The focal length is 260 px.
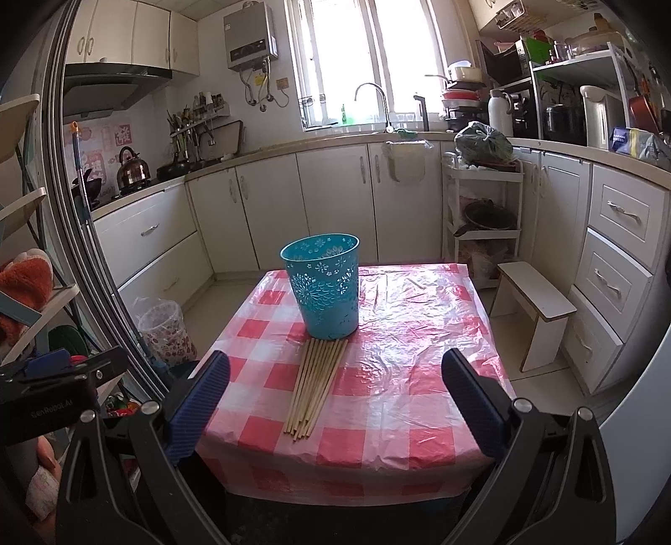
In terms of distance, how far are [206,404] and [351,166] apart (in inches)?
51.87

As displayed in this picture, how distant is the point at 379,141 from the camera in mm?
1142

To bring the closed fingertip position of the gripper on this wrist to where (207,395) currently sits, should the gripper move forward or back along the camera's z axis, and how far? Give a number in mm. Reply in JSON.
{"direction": "back", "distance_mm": 45}

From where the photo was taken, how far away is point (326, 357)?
42.1cm

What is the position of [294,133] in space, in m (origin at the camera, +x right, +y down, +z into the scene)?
(-0.302, -1.076, 1.646)

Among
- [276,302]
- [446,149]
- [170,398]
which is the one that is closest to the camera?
[170,398]

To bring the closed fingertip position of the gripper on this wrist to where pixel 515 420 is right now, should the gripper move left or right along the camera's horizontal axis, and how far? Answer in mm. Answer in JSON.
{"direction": "right", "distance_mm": 56}

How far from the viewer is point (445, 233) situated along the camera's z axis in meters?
1.302

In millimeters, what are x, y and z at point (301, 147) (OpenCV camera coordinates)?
(-176, -696, 1208)

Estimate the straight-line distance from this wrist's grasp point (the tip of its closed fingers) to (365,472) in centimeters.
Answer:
22.3

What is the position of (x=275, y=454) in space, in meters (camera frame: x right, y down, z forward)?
(-0.077, 0.221, 0.268)

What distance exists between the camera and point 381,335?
0.453 metres

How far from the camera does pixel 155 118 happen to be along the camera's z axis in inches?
56.86

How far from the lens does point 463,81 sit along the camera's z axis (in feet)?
3.592

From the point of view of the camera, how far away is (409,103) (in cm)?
147.8

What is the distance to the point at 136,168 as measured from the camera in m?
1.131

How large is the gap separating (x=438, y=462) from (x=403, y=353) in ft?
0.653

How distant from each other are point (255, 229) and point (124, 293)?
2.790 feet

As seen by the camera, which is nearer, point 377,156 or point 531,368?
point 531,368

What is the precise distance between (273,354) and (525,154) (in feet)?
4.168

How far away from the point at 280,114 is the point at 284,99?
0.386ft

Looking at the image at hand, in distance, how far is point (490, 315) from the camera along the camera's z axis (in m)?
1.009

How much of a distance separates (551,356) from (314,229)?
133.2 cm

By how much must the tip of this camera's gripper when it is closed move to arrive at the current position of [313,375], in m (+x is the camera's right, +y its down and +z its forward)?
(-0.035, 0.113, 0.260)

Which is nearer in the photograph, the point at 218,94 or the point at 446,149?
the point at 446,149

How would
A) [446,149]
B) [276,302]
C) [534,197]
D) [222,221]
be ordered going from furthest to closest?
[222,221]
[446,149]
[534,197]
[276,302]
